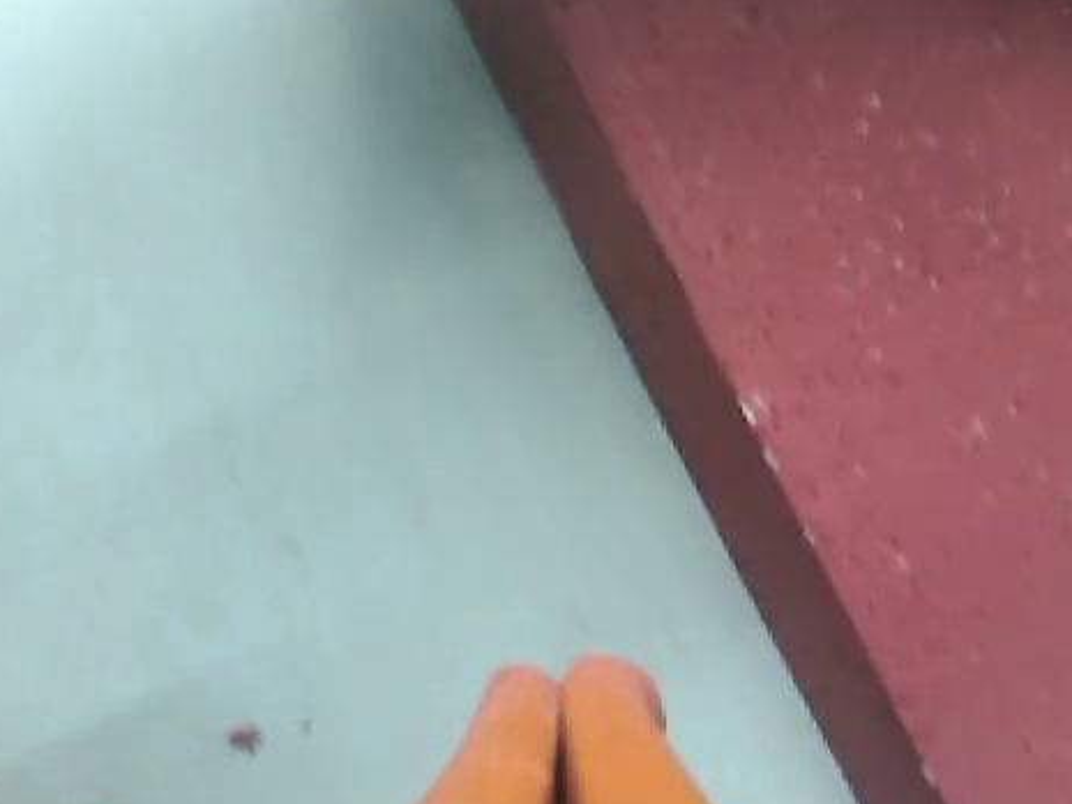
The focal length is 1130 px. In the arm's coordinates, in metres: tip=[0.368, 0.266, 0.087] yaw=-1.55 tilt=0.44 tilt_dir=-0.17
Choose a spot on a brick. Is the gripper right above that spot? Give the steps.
Brick: at (939, 220)
Where the gripper would land: (512, 651)
Offset right in the picture ≈ 0.069 m
Offset up in the picture ≈ 0.076 m
Picture right, in the arm's axes = (cos(yaw), sin(yaw)) = (cos(-1.55), sin(-1.55)) = (0.021, -1.000)
Picture up, in the arm's axes = (-sin(yaw), cos(yaw)) = (1.000, 0.021)
Move = offset right · picture right + offset up · picture up = 0.069 · (0.021, -1.000) + 0.076 · (1.000, 0.021) = (0.077, -0.067) m
New position = tip + move = (0.368, 0.266) + (0.077, -0.067) = (0.445, 0.199) m
Distance to move = √(0.077² + (-0.067)²) = 0.102 m
Lined up (within 0.02 m)? 0.102 ≥ 0.02, so no
